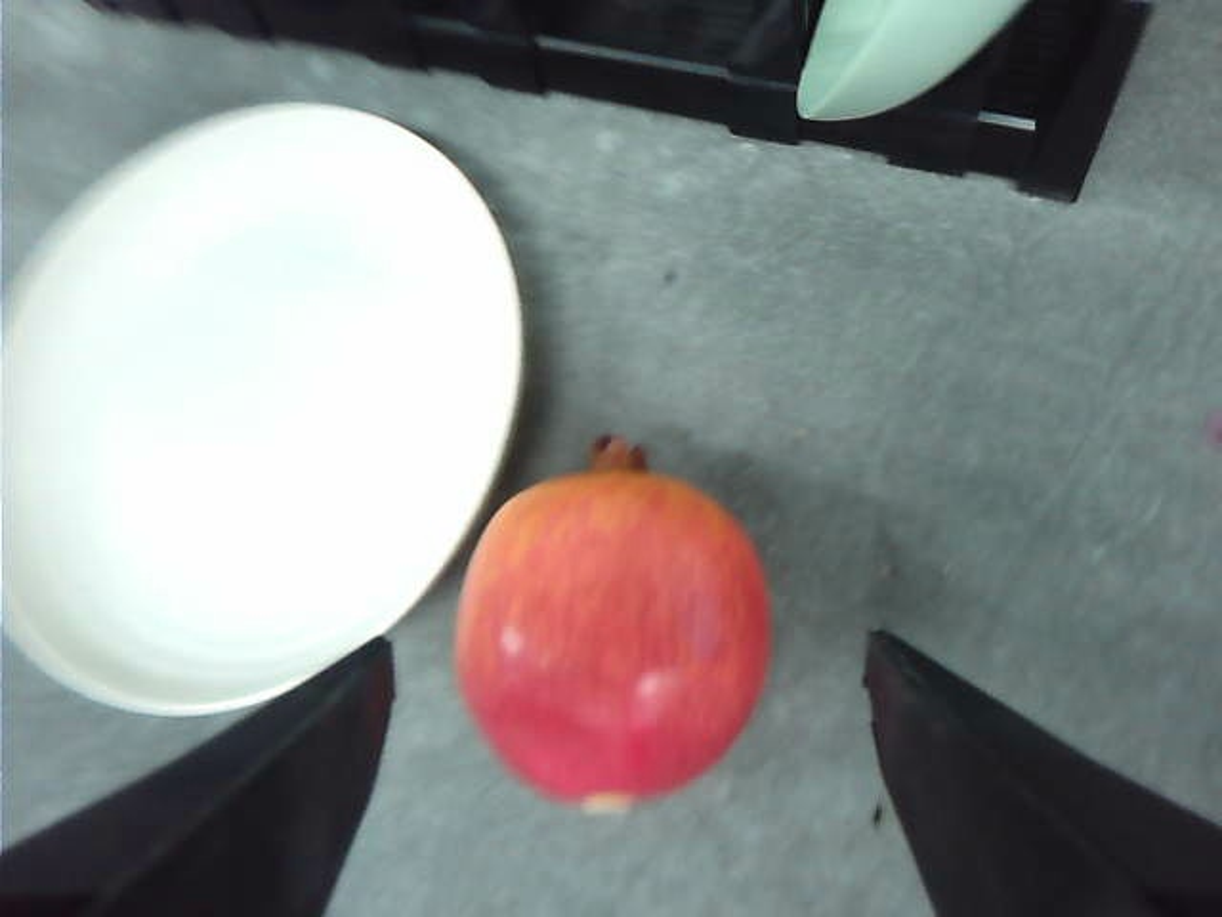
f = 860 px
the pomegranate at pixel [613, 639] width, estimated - 7.4 centimeters
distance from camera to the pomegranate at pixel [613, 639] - 17.9 centimeters
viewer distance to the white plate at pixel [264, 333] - 30.6 centimeters
